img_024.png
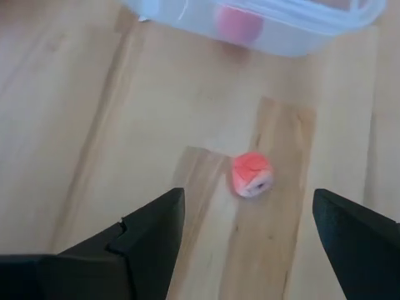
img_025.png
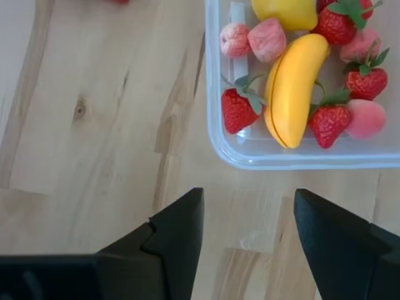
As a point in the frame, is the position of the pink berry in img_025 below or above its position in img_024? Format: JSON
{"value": "above"}
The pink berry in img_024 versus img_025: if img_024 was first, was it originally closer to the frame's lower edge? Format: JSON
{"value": "yes"}
